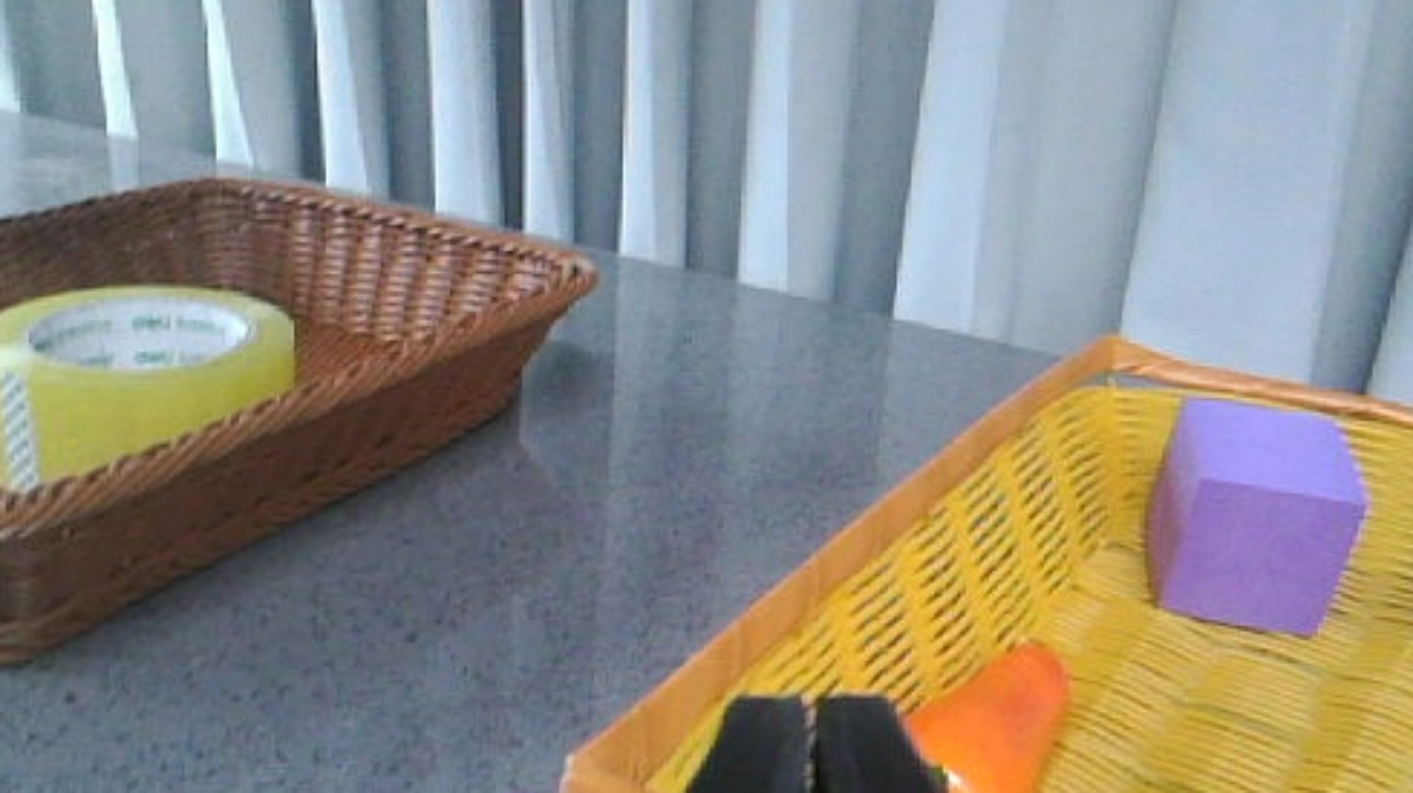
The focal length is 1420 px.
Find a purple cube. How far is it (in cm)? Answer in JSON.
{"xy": [1258, 508], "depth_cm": 49.1}
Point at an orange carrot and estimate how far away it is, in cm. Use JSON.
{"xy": [987, 728], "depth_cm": 38.4}
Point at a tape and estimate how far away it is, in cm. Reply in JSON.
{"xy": [90, 379], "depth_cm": 52.2}
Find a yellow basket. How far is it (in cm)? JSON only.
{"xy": [1244, 777], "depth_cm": 43.7}
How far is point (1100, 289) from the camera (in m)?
0.802
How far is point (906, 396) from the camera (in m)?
0.706
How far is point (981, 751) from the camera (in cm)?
37.0
